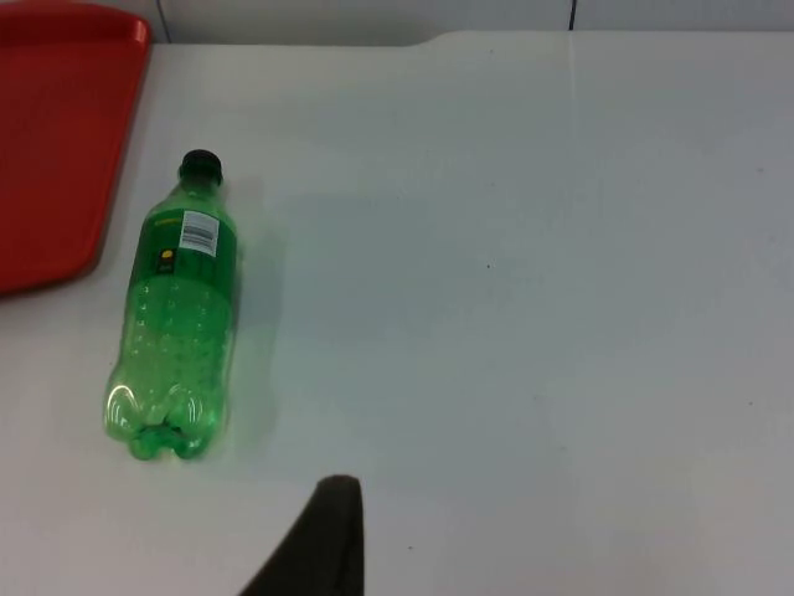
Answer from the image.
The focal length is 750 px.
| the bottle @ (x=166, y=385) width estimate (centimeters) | 6.1 |
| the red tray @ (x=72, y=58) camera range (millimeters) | 723 |
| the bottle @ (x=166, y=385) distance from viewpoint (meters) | 0.422 |
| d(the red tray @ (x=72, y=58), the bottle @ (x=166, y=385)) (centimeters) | 45.0 |
